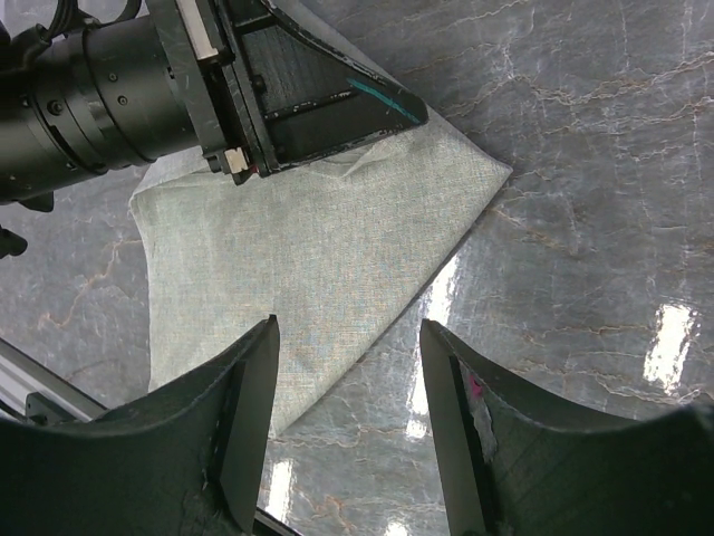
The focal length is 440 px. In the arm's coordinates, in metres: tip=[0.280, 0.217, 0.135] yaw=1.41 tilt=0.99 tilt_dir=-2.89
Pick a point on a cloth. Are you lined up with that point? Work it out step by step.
Cloth: at (328, 245)
Going straight down, the gripper lands at: (461, 304)
Offset right in the picture ≈ -0.090 m
Offset up in the picture ≈ 0.038 m
Picture right, in the arm's axes = (cos(yaw), sin(yaw)) = (cos(1.41), sin(1.41)) = (0.160, 0.987)
Picture up, in the arm's axes = (-sin(yaw), cos(yaw)) = (-0.987, 0.160)
Move = offset right * picture right + offset up * picture up = -0.090 * (0.160, 0.987) + 0.038 * (-0.987, 0.160) = (-0.052, -0.083) m
Goal = tip + move = (0.280, 0.217) + (-0.052, -0.083) = (0.228, 0.134) m
Distance to move = sqrt((-0.052)^2 + (-0.083)^2) = 0.098 m
Lined up (within 0.02 m)? 0.098 >= 0.02, so no
